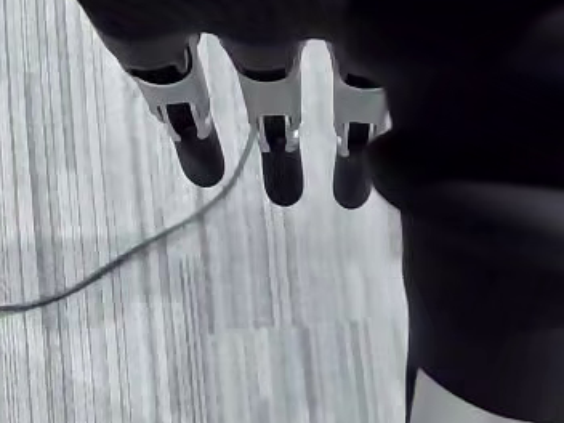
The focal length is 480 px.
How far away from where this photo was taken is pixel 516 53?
0.05m

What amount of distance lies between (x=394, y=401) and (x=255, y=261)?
0.26 metres

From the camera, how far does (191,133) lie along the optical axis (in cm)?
16.5

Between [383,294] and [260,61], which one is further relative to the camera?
[383,294]

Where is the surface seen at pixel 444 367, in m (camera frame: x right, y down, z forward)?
(0.020, 0.020, 0.057)

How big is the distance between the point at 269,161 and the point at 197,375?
1.472ft

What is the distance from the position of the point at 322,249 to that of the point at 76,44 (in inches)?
13.90

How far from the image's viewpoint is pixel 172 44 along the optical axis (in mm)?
117

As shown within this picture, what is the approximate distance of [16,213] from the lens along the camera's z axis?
1.867 feet

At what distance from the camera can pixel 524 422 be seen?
53 millimetres

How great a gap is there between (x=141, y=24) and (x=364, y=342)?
1.886 ft

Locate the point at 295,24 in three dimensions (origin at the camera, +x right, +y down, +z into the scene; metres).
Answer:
(0.003, -0.028, 0.079)

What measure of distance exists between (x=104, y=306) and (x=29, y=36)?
0.976 ft

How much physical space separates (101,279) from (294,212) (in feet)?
0.76

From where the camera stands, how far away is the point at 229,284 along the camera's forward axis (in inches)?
23.79

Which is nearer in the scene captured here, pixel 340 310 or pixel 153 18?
pixel 153 18

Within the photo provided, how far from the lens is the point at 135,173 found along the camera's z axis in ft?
1.97

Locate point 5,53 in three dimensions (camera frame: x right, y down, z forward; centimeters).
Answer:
(-28.0, -16.0, 59.3)

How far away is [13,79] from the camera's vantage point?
0.59 m

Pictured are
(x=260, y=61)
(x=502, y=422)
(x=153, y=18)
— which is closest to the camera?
(x=502, y=422)

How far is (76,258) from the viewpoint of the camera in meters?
0.57

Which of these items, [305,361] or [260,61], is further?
[305,361]

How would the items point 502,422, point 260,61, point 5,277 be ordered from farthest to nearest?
point 5,277, point 260,61, point 502,422
